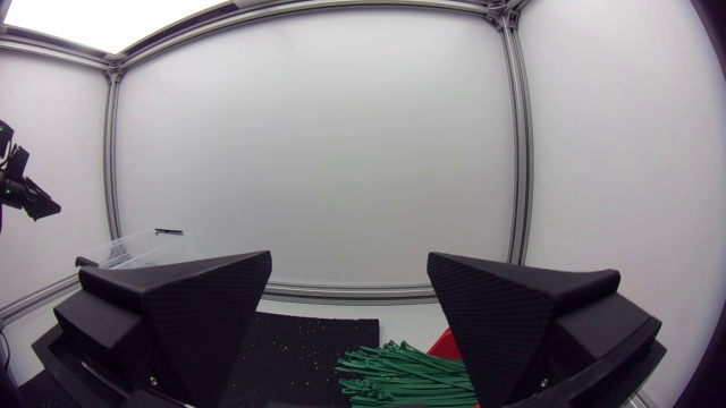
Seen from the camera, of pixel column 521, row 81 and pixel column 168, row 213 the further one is pixel column 168, row 213.
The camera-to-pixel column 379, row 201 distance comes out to 604 mm.
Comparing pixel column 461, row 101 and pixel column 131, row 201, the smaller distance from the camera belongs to pixel column 461, row 101.
